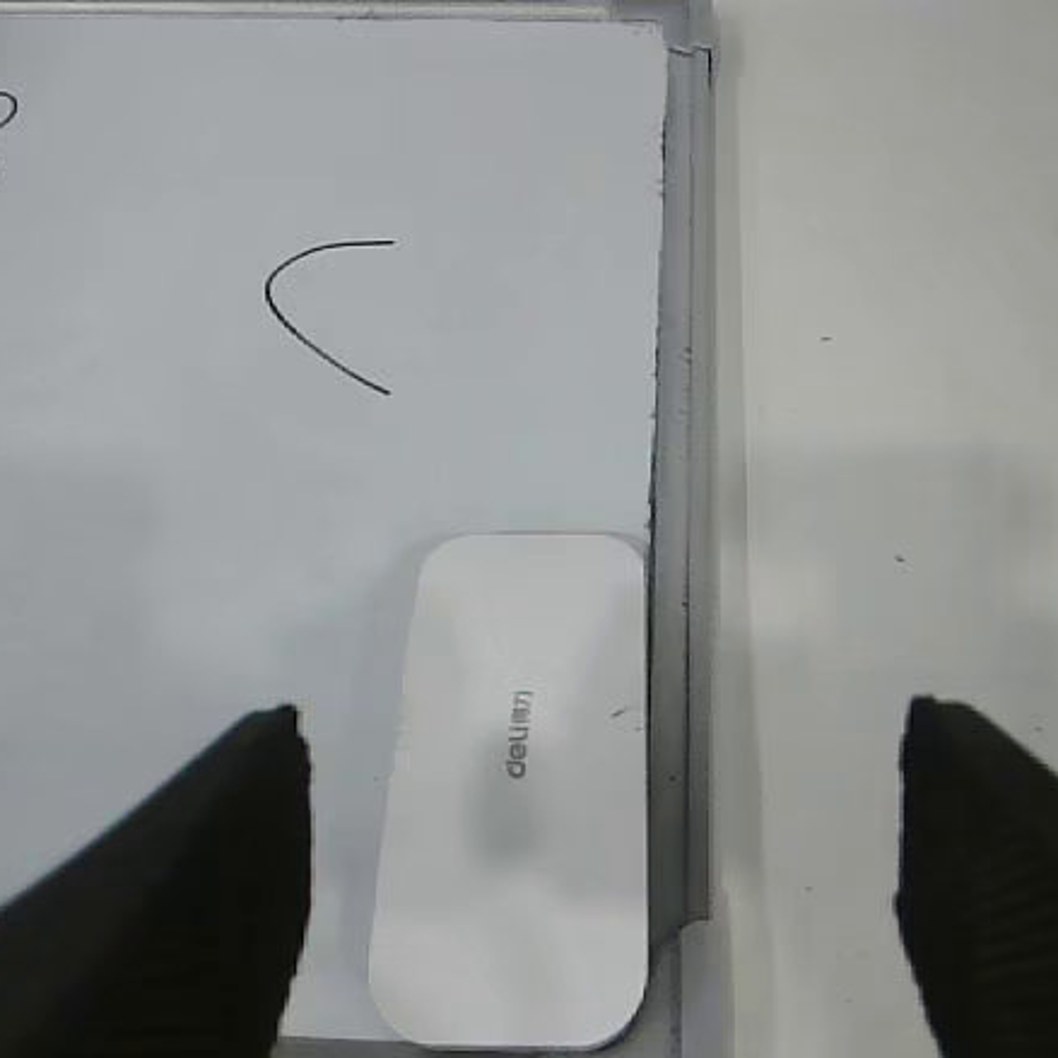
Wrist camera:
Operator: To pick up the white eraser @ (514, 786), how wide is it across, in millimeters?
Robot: 60mm
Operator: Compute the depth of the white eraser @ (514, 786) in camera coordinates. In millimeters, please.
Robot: 272mm
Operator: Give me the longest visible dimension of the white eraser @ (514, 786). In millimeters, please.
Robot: 130mm
